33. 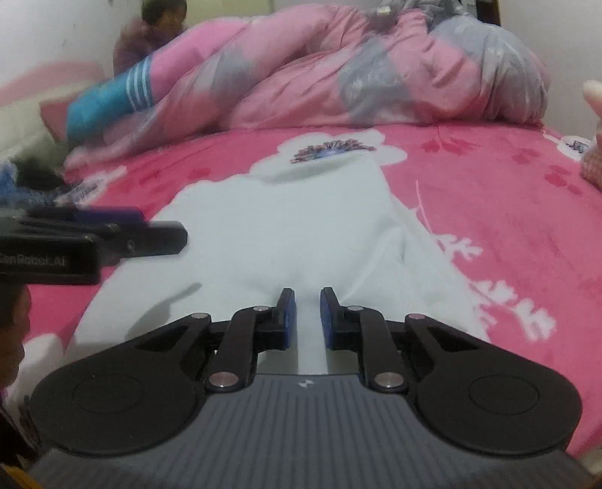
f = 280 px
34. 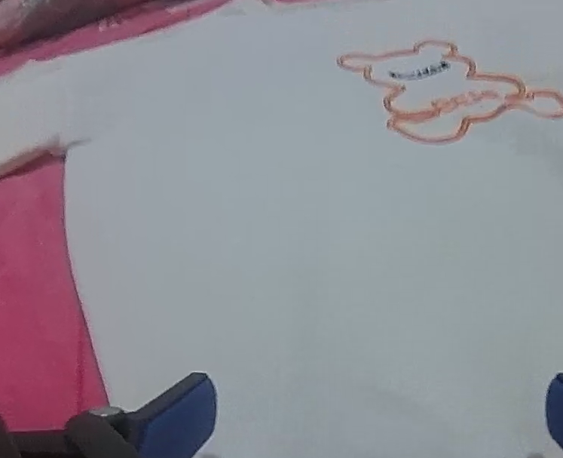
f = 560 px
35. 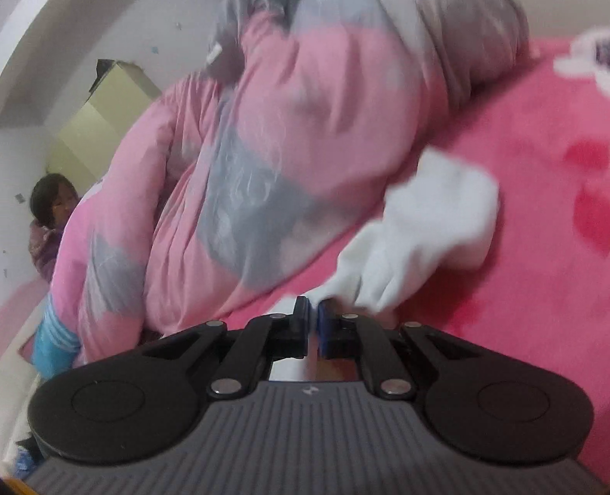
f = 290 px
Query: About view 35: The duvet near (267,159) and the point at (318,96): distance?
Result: Approx. 7.8 cm.
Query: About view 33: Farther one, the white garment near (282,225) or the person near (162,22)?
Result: The person.
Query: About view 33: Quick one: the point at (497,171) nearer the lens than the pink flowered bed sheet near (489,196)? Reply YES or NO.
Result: NO.
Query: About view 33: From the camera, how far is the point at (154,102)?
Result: Approx. 63.3 cm.
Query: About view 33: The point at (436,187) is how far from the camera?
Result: Approx. 29.3 cm.
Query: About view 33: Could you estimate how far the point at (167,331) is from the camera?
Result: Approx. 7.7 cm.
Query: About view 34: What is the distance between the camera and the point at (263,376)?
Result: Approx. 19.4 cm.
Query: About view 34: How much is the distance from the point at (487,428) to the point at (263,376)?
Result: Approx. 7.8 cm.
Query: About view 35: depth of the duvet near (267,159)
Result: Approx. 25.9 cm.
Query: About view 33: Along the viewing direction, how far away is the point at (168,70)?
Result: Approx. 61.0 cm.
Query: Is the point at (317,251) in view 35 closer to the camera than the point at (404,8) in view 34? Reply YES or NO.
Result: YES.
